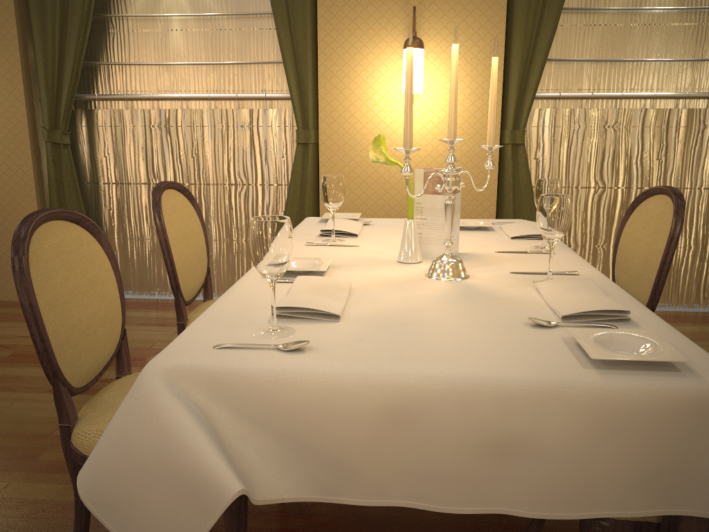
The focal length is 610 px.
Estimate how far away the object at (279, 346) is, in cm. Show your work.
Opposite edges: (213, 348), (308, 343)
Actual size ≈ 17.5 cm
Apparent size = √((308 − 213)² + (348 − 343)²) = 95 px
Depth = focal length × actual size / apparent size = 610 × 17.5 / 95 = 112.4 cm
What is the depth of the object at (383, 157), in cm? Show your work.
Opposite edges: (380, 133), (415, 263)
Actual size ≈ 40.1 cm
Apparent size = √((415 − 380)² + (263 − 133)²) = 135 px
Depth = focal length × actual size / apparent size = 610 × 40.1 / 135 = 181.2 cm
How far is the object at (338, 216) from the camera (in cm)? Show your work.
Opposite edges: (322, 215), (360, 216)
Actual size ≈ 16.6 cm
Apparent size = √((360 − 322)² + (216 − 215)²) = 38 px
Depth = focal length × actual size / apparent size = 610 × 16.6 / 38 = 266.5 cm
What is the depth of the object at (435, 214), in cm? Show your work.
Opposite edges: (432, 168), (432, 259)
Actual size ≈ 27.7 cm
Apparent size = 259 − 168 = 91 px
Depth = focal length × actual size / apparent size = 610 × 27.7 / 91 = 185.7 cm
